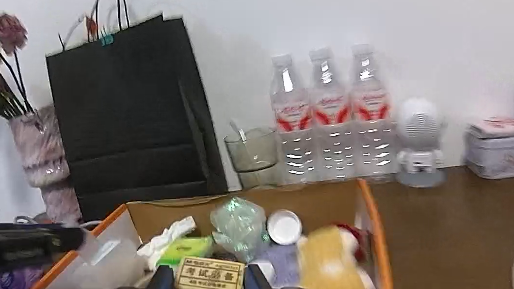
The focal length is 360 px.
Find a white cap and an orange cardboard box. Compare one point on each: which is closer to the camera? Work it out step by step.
White cap: at (284, 226), depth ≈ 43.8 cm
Orange cardboard box: at (377, 222), depth ≈ 30.5 cm
Depths: 30.5 < 43.8
Answer: orange cardboard box
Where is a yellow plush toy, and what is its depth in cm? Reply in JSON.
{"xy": [329, 266], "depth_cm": 28.4}
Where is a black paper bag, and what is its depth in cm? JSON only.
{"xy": [129, 130], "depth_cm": 57.1}
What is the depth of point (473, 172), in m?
0.490
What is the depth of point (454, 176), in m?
0.497
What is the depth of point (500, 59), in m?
0.436
